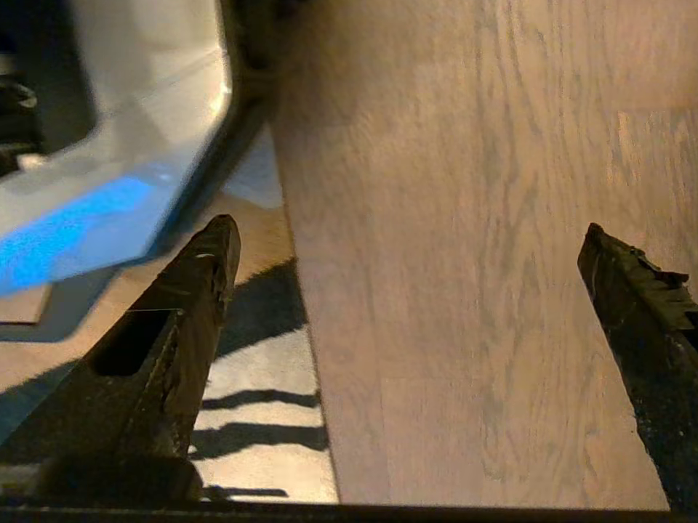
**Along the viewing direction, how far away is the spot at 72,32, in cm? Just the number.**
28.7

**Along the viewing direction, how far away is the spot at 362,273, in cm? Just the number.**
56.4

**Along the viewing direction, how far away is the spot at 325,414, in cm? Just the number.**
64.4

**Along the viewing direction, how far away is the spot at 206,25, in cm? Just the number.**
26.7

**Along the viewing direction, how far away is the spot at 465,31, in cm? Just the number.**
45.7

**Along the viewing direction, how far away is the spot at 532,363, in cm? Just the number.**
55.8

